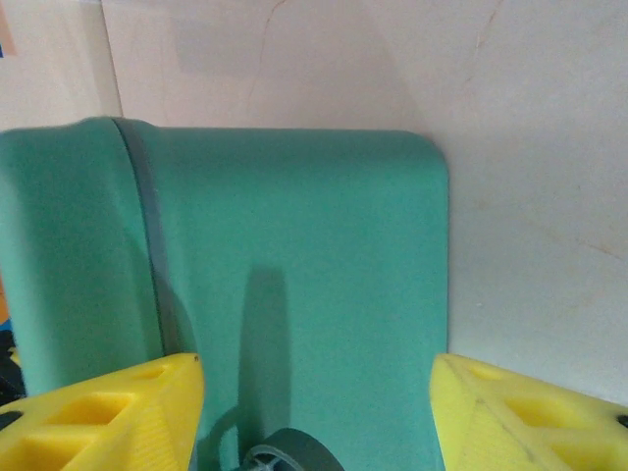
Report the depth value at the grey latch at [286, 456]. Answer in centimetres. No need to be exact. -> Around 9 centimetres
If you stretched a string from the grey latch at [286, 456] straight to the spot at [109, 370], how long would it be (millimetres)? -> Around 46 millimetres
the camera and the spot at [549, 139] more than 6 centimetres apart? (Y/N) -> Y
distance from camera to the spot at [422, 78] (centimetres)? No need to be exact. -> Around 17 centimetres
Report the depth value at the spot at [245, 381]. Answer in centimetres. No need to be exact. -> Around 11 centimetres
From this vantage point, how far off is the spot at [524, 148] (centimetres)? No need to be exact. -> Around 14 centimetres
